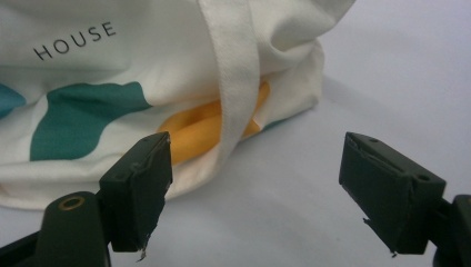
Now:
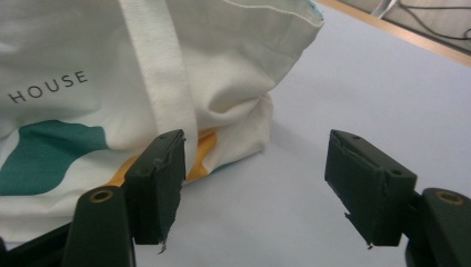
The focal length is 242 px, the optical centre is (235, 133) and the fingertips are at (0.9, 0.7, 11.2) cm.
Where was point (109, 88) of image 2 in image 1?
[140, 41]
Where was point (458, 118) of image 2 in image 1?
out of view
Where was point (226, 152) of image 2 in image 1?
[276, 108]
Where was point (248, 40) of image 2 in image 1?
out of view
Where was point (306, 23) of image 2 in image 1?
out of view
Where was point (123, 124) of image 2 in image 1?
[162, 75]
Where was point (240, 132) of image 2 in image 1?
[291, 85]
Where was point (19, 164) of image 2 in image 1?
[51, 131]
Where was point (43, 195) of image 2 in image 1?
[80, 159]
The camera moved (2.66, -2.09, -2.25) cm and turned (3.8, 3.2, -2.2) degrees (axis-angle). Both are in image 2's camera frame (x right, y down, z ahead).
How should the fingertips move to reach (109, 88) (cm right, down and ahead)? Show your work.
Match in image 1: (140, 41)
Lens distortion: small
Without the rotation = (140, 41) rotated by (-3.8, -3.2, 2.2) degrees = (130, 53)
Parallax in y = 53 − 88 = -35 px
Pixels from centre = 53 − 133 = -80 px
Depth = (focal length × move down − pixels from centre × move ahead) ÷ parallax = (242 × (-2.09) − (-80) × (-2.25)) ÷ (-35) = (-505.78 − 180) ÷ (-35) = -685.78 ÷ (-35) = 19.6 cm
Right of the camera = (x − centre x) × depth ÷ focal length = (109 − 235) × 19.6 ÷ 242 = -10.2 cm
Down from the camera = (y − centre y) × depth ÷ focal length = (88 − 133) × 19.6 ÷ 242 = -3.6 cm
From the fingertips = (right, down, depth) − fingertips = (-10.2, -3.6, 19.6) − (0.9, 0.7, 11.2) = (-11.1, -4.3, 8.4) cm
Between the fingers? no
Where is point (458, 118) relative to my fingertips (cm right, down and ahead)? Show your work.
Match in image 1: out of view, so can't triangulate
Depth by eye ≈ 24.6 cm
Right of the camera ≈ 22.9 cm
Down from the camera ≈ -1.5 cm
From the fingertips = (right, down, depth) − fingertips = (22.9, -1.5, 24.6) − (0.9, 0.7, 11.2) = (22.0, -2.2, 13.4) cm
Between the fingers? no
